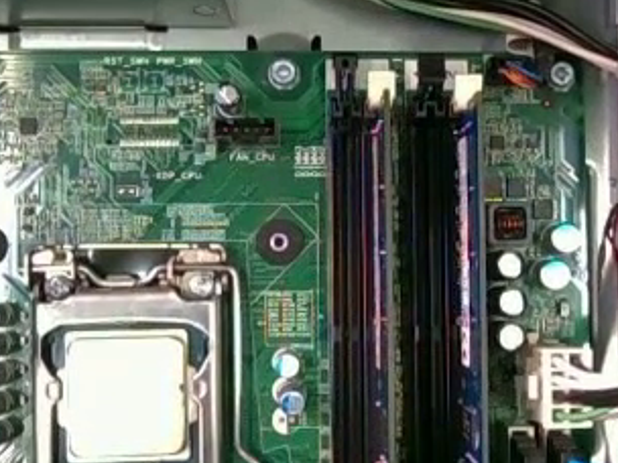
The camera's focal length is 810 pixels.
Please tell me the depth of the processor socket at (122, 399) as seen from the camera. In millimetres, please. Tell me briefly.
201 millimetres.

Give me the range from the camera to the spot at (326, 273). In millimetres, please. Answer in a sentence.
It's roughly 208 millimetres from the lens.

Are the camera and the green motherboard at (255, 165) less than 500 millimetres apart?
yes

